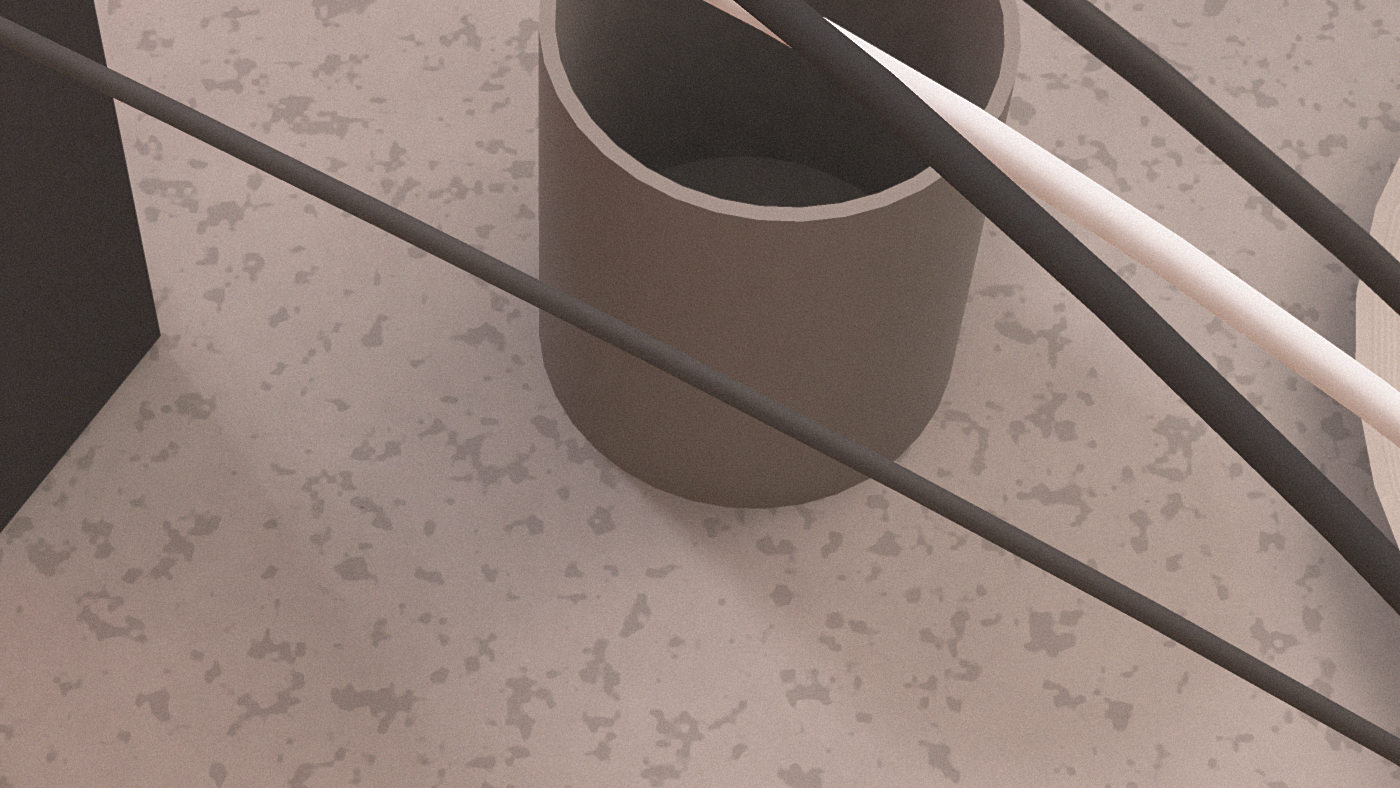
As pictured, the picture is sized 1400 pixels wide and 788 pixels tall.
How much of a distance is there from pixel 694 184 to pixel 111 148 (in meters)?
0.141

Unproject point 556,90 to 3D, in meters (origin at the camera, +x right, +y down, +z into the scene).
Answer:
(-0.026, -0.055, 0.559)

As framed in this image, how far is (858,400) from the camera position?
0.609 m

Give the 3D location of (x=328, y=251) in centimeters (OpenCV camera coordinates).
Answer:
(-8.0, -3.1, 66.6)

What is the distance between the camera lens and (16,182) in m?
0.559

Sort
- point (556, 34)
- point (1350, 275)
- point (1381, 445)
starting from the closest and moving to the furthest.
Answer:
point (556, 34) < point (1381, 445) < point (1350, 275)

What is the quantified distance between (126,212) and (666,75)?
0.117m

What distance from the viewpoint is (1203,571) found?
0.635 metres

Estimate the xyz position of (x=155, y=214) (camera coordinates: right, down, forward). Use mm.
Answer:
(-118, -39, 668)

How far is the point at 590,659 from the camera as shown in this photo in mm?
618

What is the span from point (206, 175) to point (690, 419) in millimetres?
135

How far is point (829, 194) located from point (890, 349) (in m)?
0.085

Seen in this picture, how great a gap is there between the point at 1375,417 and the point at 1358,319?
0.908 ft

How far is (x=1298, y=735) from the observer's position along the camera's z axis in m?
0.616

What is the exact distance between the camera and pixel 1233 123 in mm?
394

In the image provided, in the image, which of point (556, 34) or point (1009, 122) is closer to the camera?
point (556, 34)

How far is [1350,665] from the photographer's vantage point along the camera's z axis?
62.5 cm

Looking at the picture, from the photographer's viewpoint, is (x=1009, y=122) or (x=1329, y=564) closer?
(x=1329, y=564)

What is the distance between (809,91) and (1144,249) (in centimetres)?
28.9

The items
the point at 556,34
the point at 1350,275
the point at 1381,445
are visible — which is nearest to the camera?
the point at 556,34

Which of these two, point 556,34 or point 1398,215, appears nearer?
point 556,34

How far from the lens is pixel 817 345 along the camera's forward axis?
0.584 meters

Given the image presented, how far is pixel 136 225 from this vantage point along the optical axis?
614 mm
